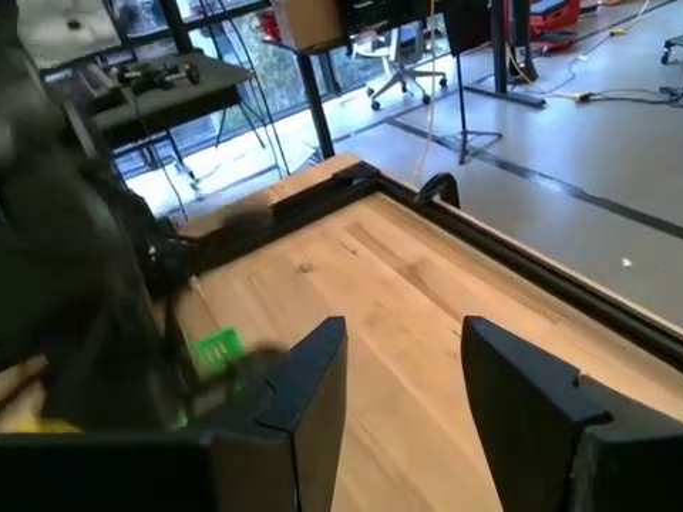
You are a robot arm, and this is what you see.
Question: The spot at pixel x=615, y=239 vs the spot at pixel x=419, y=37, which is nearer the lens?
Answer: The spot at pixel x=615, y=239.

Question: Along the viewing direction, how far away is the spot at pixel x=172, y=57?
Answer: Around 1.21 meters.

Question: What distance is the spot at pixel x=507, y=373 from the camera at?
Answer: Around 0.08 meters.

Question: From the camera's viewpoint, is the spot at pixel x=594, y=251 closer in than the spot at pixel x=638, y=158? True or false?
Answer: True.

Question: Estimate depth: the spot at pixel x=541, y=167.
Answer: Around 2.39 meters.

